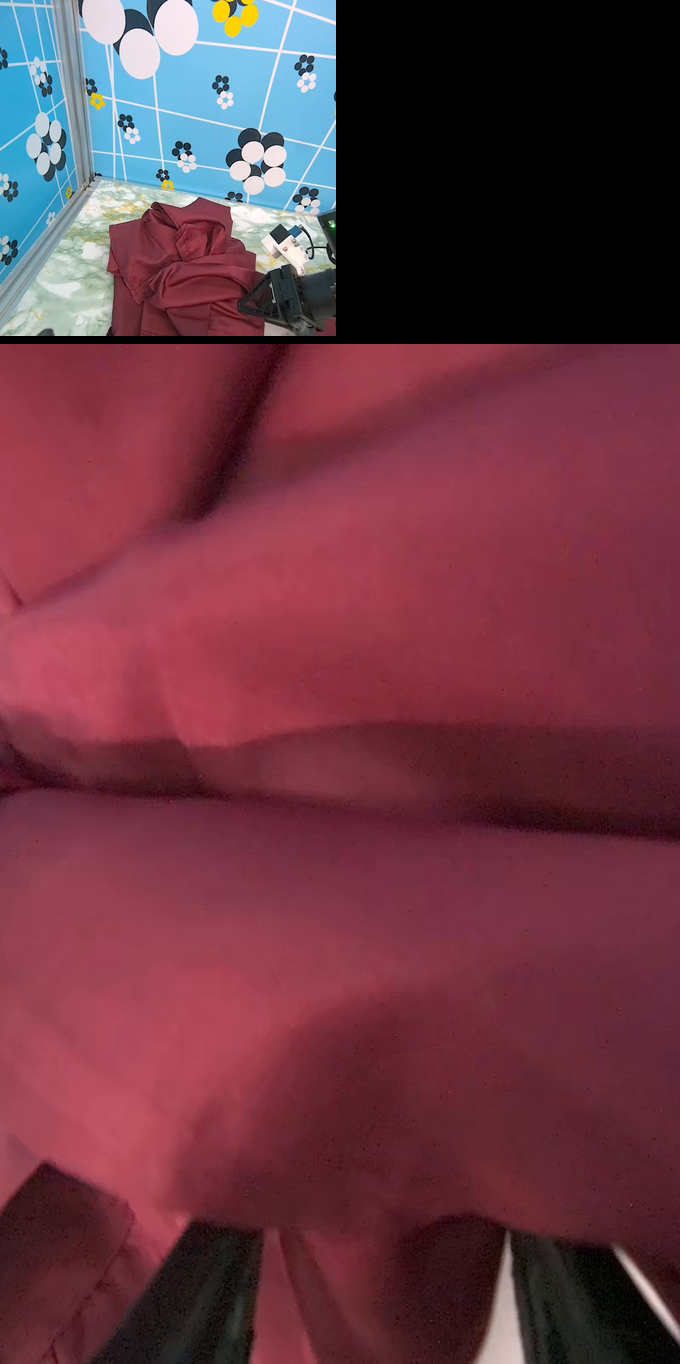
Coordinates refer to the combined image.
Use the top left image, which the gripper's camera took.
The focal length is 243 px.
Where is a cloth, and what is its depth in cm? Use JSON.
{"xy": [186, 270], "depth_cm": 38.0}
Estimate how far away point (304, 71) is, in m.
0.51
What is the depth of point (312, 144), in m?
0.59
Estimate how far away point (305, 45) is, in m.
0.49
